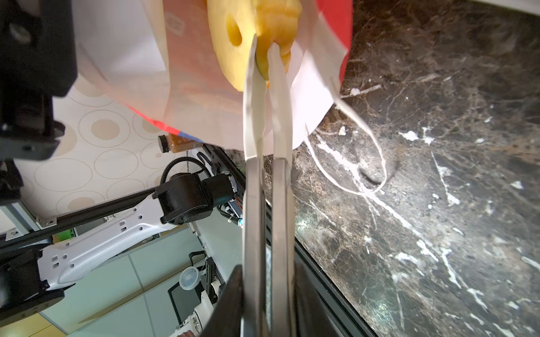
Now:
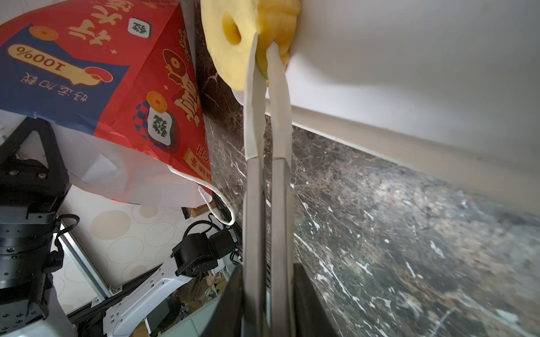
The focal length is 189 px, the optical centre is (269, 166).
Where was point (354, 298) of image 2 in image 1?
[470, 289]
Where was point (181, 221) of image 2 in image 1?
[147, 153]
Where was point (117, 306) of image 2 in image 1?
[62, 247]
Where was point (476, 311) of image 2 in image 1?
out of view
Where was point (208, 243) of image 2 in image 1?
[202, 188]
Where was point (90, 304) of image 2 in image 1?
[4, 236]
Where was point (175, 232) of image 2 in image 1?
[139, 165]
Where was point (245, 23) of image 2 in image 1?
moved
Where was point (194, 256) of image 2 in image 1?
[189, 205]
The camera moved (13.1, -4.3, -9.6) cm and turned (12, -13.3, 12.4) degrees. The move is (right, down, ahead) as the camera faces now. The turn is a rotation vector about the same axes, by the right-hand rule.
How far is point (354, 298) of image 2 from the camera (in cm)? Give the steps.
In image 1: (470, 289)
Lens distortion: small, but non-square pixels can throw off triangulation
Estimated depth ≈ 19.0 cm
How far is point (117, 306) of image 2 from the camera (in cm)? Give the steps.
In image 1: (62, 247)
Lens distortion: small, but non-square pixels can throw off triangulation
Estimated depth ≈ 44.8 cm
